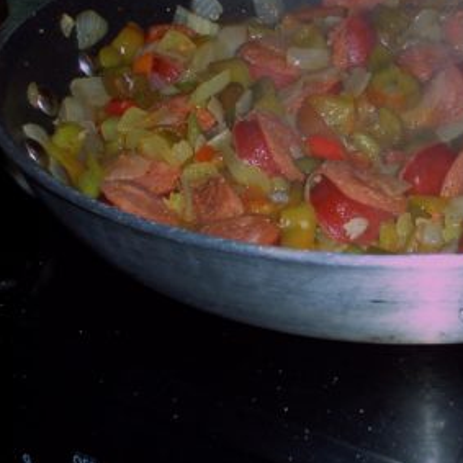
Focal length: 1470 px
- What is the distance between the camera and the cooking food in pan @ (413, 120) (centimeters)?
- 51.6 centimeters
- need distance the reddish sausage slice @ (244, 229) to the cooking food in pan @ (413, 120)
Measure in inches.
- 3.6 inches
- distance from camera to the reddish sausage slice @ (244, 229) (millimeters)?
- 450 millimeters
